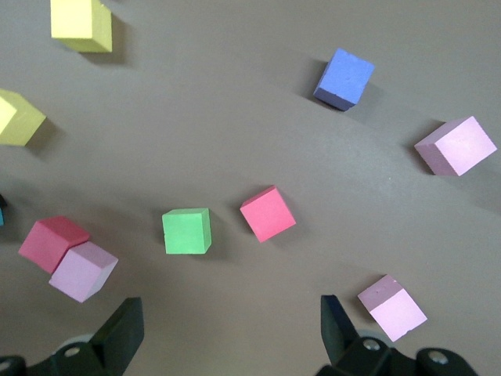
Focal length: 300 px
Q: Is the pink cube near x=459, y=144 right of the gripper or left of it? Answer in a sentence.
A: The answer is right.
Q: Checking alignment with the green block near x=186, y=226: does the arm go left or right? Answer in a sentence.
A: The answer is left.
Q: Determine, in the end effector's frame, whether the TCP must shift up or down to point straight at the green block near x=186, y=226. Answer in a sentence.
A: Move down.
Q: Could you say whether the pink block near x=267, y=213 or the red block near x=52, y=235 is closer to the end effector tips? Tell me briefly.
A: The nearer one: the pink block.
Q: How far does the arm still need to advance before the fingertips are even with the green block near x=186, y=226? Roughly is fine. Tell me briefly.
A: 28 cm ahead.
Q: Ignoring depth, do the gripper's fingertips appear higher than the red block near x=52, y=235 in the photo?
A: No.
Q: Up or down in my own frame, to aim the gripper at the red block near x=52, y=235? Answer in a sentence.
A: It's down.
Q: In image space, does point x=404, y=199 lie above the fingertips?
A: Yes.
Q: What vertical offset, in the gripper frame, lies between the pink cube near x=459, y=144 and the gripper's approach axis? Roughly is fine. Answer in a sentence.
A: I'd say 9 cm up.
